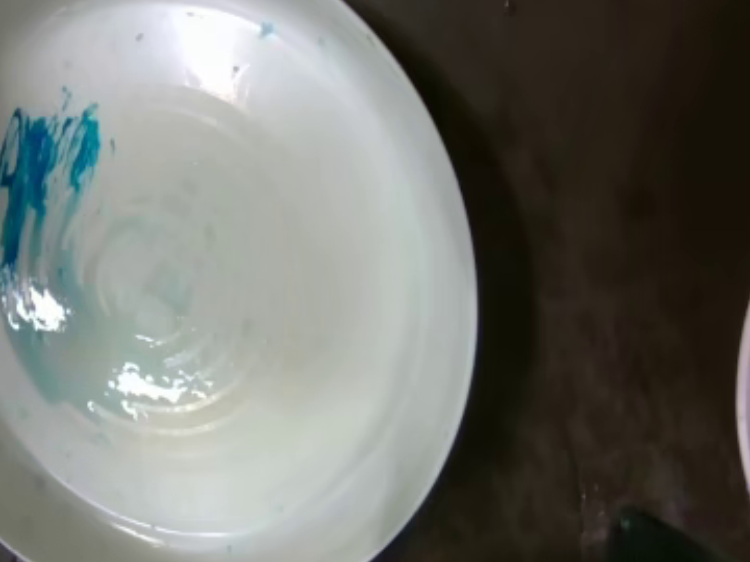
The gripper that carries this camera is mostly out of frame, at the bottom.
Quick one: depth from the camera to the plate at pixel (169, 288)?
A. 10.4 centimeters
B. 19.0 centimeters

B

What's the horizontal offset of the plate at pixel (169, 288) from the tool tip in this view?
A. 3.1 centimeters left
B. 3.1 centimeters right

A

